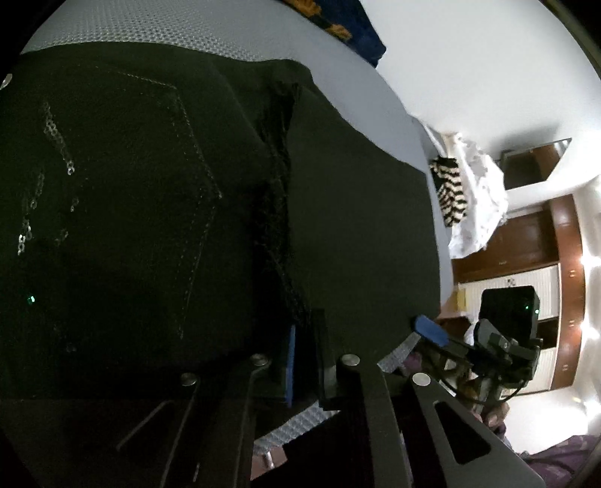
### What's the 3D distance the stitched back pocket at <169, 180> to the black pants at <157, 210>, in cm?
roughly 1.3 centimetres

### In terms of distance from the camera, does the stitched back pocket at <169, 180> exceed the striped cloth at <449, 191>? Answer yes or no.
no

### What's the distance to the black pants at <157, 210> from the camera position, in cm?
roughly 7.3 centimetres

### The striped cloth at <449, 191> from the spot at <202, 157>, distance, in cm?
roughly 86.3 centimetres

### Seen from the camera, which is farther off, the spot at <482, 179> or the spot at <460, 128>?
the spot at <482, 179>

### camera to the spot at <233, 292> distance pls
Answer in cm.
roughly 9.3 centimetres

